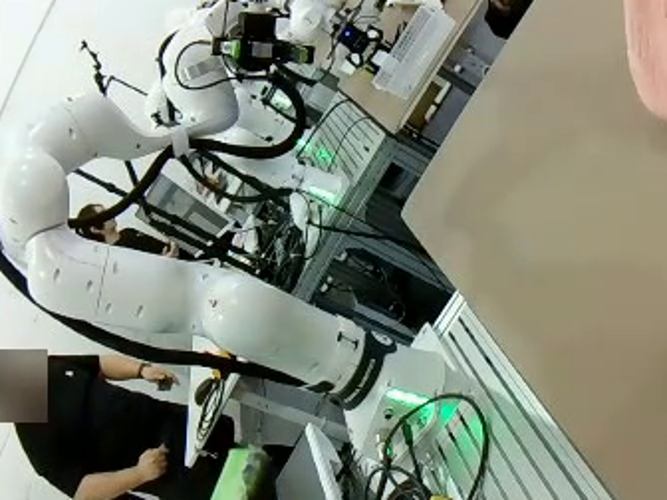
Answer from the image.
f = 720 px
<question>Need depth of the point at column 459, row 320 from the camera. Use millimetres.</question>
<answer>1162 millimetres or so.</answer>
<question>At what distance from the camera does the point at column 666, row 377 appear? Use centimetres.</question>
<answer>I'd estimate 52.1 centimetres.</answer>
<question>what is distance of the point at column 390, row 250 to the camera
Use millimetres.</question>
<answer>It's roughly 2477 millimetres from the lens.</answer>
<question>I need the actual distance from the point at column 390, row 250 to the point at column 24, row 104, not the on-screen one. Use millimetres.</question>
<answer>Just about 2296 millimetres.</answer>
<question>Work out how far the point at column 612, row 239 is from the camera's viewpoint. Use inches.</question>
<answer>Its depth is about 26.2 inches.</answer>
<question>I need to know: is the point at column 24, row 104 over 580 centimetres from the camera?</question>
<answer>No.</answer>
